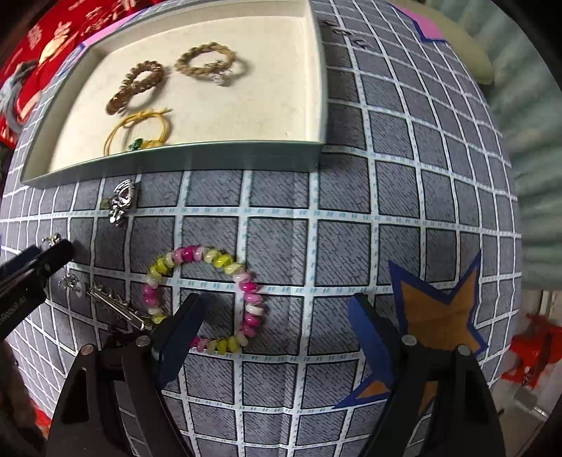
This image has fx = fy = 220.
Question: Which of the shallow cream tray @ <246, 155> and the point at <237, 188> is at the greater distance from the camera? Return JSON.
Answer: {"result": "point at <237, 188>"}

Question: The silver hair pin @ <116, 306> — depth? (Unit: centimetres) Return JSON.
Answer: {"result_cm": 10.5}

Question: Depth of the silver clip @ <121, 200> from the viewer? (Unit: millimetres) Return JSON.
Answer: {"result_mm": 111}

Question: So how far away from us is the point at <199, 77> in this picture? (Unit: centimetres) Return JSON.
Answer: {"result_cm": 11.6}

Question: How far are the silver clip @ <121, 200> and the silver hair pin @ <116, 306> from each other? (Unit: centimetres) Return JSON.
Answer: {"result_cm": 6.7}

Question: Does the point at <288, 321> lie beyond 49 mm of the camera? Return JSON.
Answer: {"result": true}

